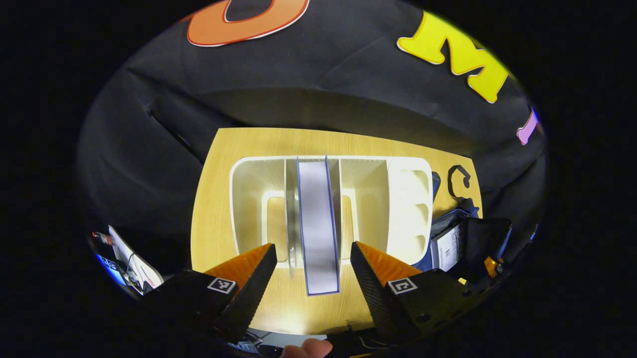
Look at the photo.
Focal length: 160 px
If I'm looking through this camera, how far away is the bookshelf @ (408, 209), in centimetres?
about 22.8cm
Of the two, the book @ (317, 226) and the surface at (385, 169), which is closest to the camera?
the book @ (317, 226)
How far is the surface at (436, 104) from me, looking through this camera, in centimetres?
about 25.7cm
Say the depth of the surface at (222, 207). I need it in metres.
about 0.335m
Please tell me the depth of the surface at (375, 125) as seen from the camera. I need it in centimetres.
about 39.9cm
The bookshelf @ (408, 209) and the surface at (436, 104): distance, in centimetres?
about 30.1cm
